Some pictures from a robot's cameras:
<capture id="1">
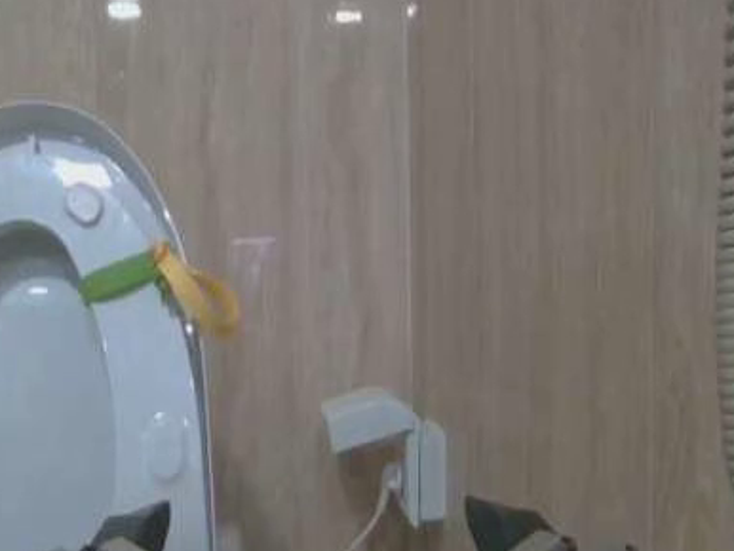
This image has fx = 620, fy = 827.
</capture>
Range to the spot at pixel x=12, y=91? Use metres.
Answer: 0.826 m
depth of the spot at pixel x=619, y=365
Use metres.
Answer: 0.433 m
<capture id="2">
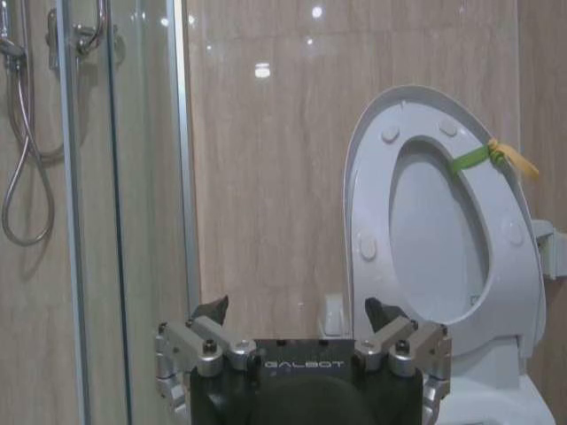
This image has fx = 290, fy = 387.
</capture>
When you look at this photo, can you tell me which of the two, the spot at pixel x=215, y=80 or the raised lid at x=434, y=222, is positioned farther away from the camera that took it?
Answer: the spot at pixel x=215, y=80
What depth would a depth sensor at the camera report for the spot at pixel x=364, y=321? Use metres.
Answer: 0.545 m
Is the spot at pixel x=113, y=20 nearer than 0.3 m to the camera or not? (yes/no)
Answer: no
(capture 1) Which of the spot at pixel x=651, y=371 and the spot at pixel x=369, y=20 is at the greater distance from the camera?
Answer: the spot at pixel x=369, y=20
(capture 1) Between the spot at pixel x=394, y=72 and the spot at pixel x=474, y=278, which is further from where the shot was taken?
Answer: the spot at pixel x=394, y=72
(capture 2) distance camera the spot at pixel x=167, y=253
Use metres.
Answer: 0.722 m
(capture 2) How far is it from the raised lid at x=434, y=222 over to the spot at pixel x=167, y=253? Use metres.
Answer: 0.642 m
